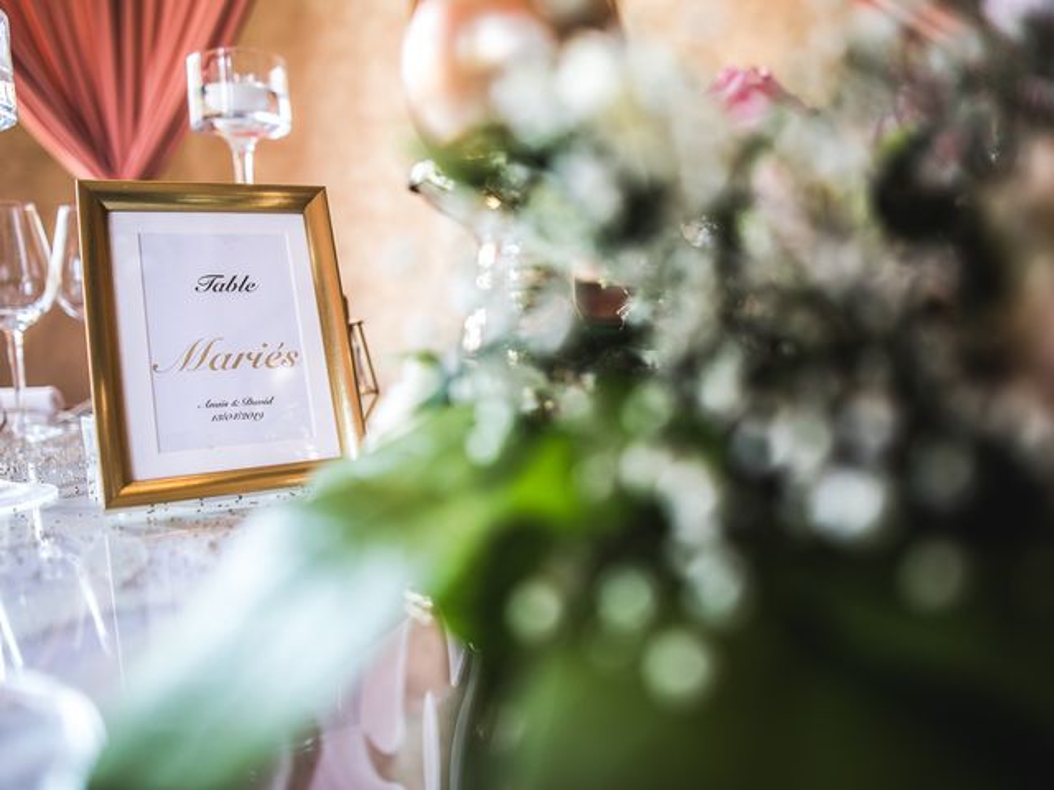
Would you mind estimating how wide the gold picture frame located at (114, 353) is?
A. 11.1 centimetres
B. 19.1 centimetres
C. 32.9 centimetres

B.

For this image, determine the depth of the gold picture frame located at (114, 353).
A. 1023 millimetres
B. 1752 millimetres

A.

